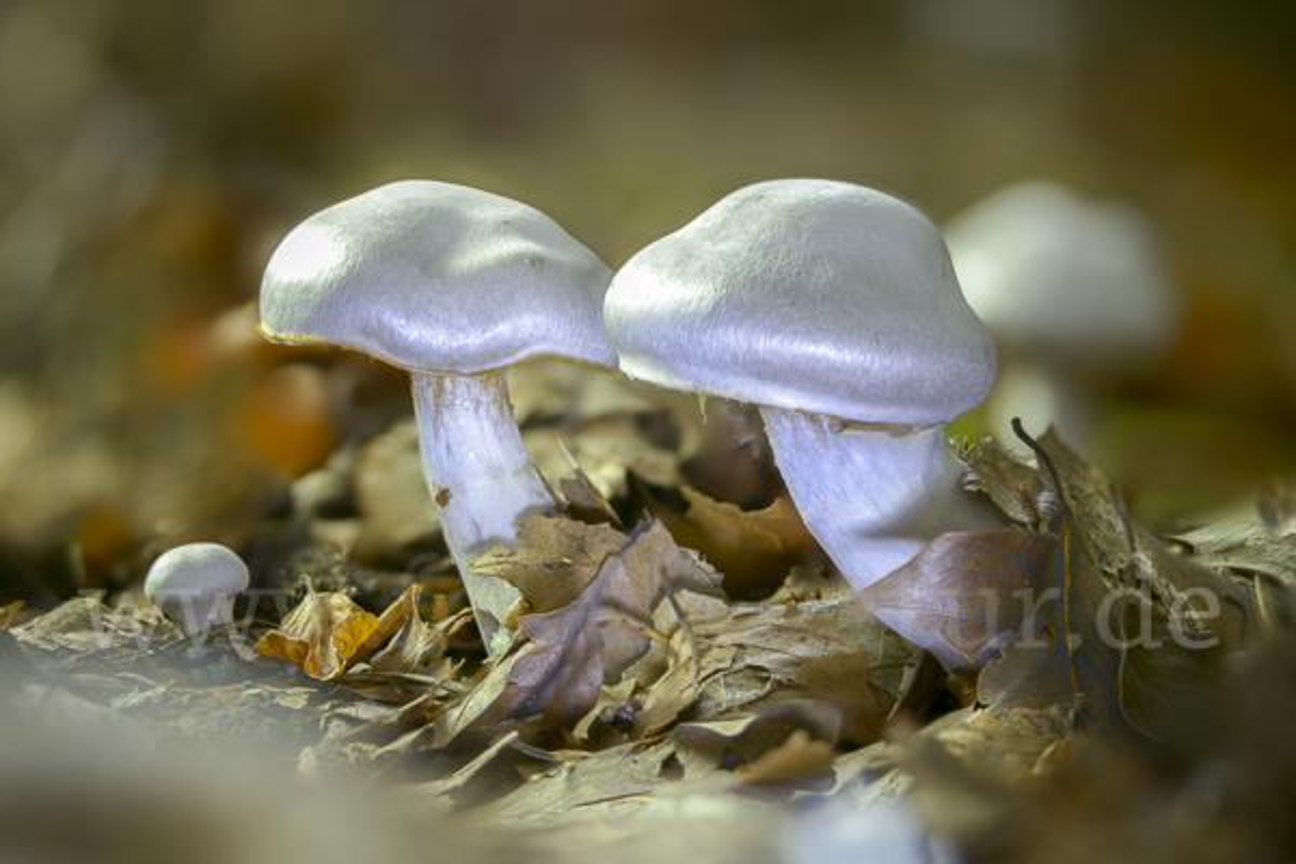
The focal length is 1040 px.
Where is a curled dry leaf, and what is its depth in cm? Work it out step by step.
Location: (1096, 614)
Edge pixels: (1076, 731), (1109, 487)
Size in pixels = sqrt((1109 - 1076)**2 + (731 - 487)**2) = 246 px
Actual size ~ 3.2 cm
Depth = focal length * actual size / size in pixels = 1040 * 3.2 / 246 = 13.5 cm
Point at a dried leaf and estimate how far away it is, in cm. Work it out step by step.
Location: (763, 670)
Edge pixels: (649, 690), (867, 666)
Size in pixels = sqrt((867 - 649)**2 + (690 - 666)**2) = 219 px
Actual size ~ 3.2 cm
Depth = focal length * actual size / size in pixels = 1040 * 3.2 / 219 = 15.2 cm
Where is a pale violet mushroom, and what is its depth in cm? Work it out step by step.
Location: (824, 357)
Edge pixels: (707, 210), (957, 659)
Size in pixels = sqrt((957 - 707)**2 + (659 - 210)**2) = 514 px
Actual size ~ 7.2 cm
Depth = focal length * actual size / size in pixels = 1040 * 7.2 / 514 = 14.6 cm
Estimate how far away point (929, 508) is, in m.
0.16
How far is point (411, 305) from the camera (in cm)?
16.7
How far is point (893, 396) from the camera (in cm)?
13.9
